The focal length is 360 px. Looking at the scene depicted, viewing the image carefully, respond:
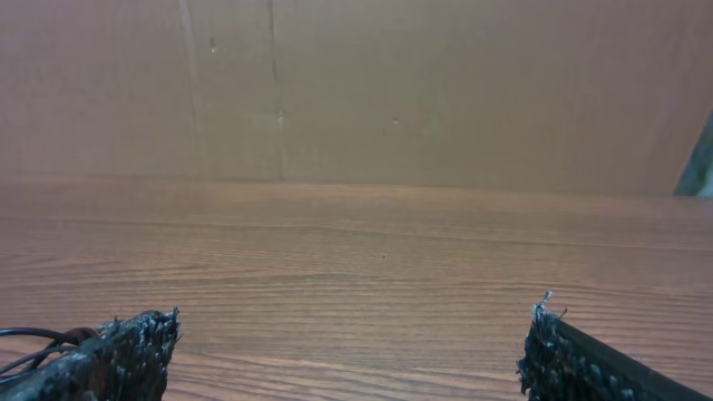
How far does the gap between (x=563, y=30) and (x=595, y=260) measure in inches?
12.49

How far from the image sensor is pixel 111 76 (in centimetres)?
59.1

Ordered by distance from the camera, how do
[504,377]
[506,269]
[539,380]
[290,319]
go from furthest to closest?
[506,269]
[290,319]
[504,377]
[539,380]

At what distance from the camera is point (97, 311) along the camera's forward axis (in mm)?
366

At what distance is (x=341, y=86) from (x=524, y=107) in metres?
0.28

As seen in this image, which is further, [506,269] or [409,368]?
[506,269]

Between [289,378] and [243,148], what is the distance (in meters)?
0.43

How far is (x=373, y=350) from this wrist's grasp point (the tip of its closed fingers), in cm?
24.0

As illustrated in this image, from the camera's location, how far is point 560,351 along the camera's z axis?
8.1 cm

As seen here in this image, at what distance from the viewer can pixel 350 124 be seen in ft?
1.93

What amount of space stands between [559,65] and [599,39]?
0.06 metres

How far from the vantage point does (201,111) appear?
1.976 ft

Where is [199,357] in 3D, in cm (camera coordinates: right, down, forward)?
(-13.4, 13.7, 31.2)

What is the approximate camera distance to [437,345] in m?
0.32

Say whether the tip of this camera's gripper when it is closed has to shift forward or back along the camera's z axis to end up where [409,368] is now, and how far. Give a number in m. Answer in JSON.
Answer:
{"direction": "forward", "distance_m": 0.202}

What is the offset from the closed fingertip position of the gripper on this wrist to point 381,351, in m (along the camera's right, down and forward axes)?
(0.024, 0.097, 0.218)

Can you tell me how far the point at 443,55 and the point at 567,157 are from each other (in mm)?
258

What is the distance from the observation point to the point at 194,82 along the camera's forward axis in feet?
1.91

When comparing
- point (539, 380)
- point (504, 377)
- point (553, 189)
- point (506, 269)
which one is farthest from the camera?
point (553, 189)

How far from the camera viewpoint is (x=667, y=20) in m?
0.48

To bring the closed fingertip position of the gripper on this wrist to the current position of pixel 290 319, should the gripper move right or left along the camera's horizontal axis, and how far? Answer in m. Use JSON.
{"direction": "left", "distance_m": 0.061}

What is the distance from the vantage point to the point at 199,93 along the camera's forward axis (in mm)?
589

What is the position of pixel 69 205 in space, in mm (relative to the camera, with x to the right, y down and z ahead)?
(-473, 11, 597)

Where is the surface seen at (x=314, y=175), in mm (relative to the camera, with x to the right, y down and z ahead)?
(-68, -41, 630)

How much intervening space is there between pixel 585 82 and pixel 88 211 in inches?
31.03

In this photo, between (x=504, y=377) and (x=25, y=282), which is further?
(x=25, y=282)

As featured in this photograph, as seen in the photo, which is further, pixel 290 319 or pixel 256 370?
pixel 290 319
